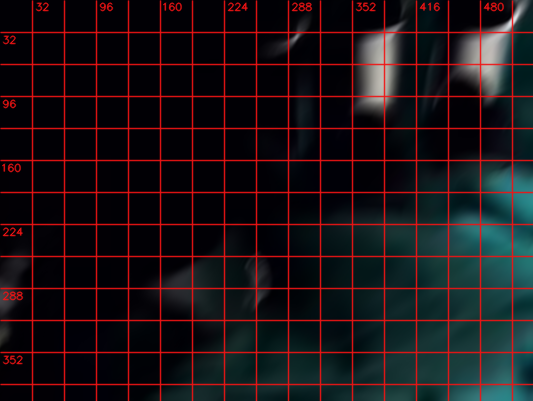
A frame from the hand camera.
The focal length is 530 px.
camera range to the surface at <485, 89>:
0.13 meters
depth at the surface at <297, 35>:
0.10 meters
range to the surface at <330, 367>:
0.14 meters
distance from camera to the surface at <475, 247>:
0.10 meters
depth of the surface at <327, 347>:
0.15 meters
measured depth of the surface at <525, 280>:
0.10 meters
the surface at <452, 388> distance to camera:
0.16 meters
